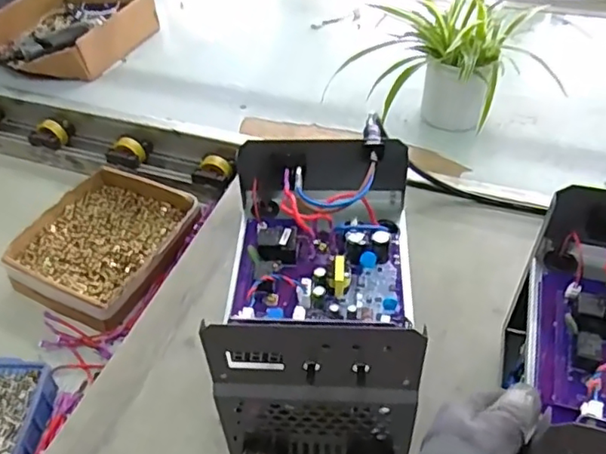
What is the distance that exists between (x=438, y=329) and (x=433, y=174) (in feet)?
0.777

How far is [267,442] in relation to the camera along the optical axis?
48.0 centimetres

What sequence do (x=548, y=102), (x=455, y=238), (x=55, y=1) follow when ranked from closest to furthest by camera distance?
1. (x=455, y=238)
2. (x=548, y=102)
3. (x=55, y=1)

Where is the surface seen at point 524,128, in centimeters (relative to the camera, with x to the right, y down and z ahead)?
(30.1, -13.3, 82.9)

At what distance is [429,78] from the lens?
2.650 feet

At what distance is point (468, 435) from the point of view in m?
0.356

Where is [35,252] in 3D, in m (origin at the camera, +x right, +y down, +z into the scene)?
(-0.353, 0.033, 0.759)

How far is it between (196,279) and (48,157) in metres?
0.396

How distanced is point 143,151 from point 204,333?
1.826 feet

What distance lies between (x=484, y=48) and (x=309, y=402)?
0.552 m

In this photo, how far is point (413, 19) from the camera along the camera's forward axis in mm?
780

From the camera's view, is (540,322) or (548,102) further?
(548,102)

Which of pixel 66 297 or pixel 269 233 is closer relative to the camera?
pixel 269 233

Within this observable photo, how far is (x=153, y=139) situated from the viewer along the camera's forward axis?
887mm

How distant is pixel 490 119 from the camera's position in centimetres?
84.4

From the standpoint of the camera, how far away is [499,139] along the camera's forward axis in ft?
2.684

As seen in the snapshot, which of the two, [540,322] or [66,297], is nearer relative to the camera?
[540,322]

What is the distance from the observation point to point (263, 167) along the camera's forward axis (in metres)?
0.521

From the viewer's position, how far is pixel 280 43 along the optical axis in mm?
1074

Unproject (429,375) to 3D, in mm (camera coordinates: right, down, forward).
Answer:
(119, 140, 557)

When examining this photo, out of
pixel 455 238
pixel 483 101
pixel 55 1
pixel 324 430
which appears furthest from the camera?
pixel 55 1

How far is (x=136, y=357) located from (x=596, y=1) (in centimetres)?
108.2

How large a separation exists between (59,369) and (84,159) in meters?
0.376
